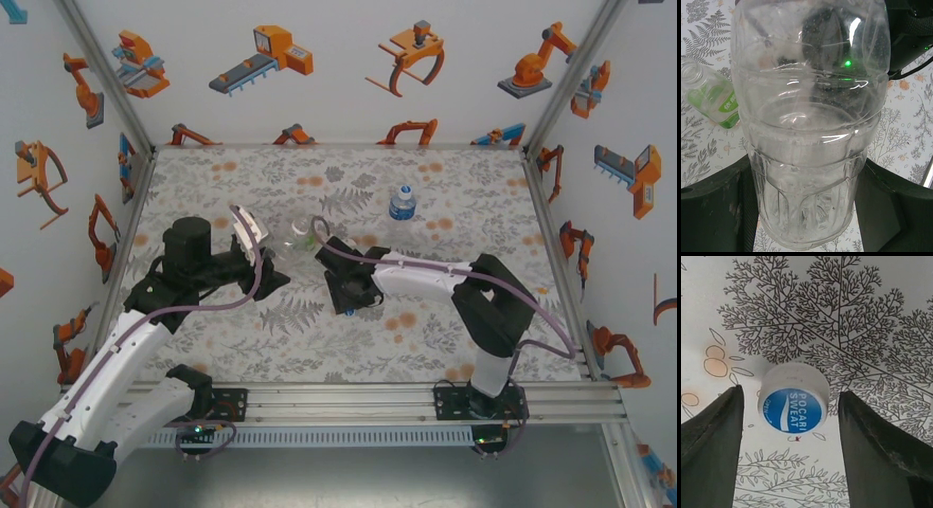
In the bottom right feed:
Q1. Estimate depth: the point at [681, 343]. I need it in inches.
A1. 5.9 in

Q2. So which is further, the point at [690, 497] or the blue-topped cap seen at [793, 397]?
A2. the blue-topped cap seen at [793, 397]

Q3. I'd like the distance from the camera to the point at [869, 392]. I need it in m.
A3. 0.159 m

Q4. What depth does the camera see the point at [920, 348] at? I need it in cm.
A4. 14.5 cm

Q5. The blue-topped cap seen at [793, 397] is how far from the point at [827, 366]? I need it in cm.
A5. 2.5 cm

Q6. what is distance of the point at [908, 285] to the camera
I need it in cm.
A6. 13.0 cm

